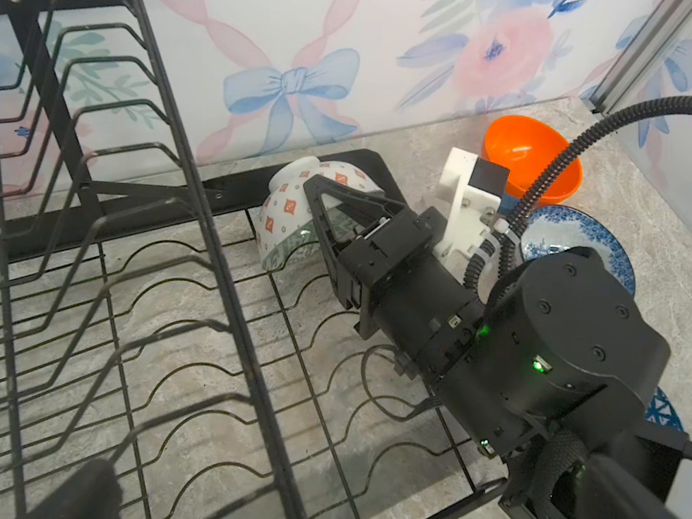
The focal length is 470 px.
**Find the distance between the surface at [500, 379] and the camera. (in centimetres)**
23.5 cm

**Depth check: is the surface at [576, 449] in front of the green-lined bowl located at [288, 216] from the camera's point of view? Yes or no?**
Yes

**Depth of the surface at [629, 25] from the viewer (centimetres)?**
60.7 cm

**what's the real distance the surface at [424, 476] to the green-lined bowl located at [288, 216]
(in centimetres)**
21.0 cm

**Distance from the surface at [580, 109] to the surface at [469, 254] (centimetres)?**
46.2 cm

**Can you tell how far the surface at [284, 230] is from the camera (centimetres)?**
35.2 cm

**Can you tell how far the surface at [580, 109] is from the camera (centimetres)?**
65.7 cm

